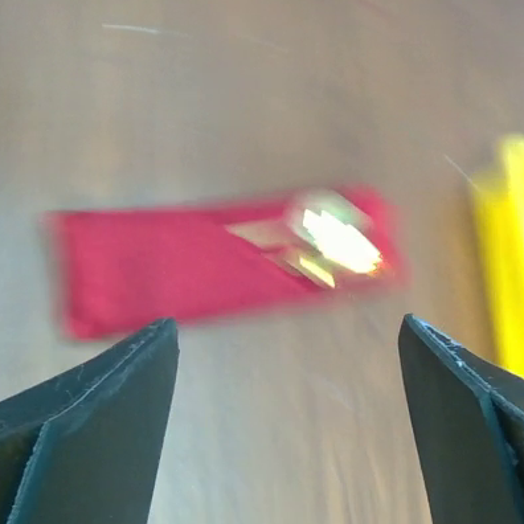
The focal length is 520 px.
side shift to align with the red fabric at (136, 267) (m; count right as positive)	-0.101
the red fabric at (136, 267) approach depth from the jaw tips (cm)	13.6
